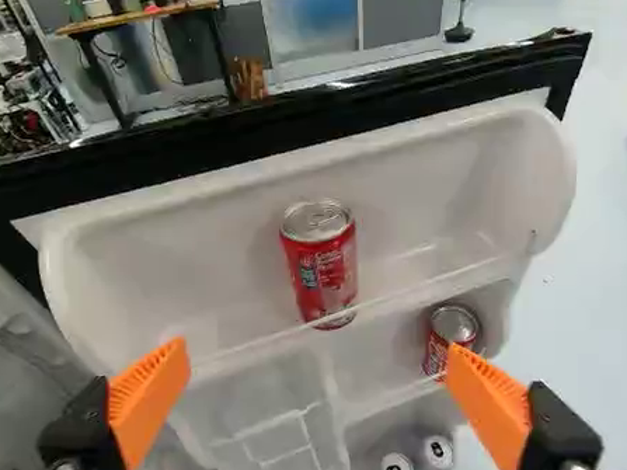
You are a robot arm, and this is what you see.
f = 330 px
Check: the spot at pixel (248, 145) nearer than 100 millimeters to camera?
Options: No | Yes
No
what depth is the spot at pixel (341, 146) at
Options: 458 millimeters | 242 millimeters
242 millimeters
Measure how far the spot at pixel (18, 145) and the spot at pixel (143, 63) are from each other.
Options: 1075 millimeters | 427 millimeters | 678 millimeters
1075 millimeters
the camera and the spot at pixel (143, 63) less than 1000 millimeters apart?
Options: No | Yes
No
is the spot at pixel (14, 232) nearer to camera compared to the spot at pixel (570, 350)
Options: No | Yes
Yes
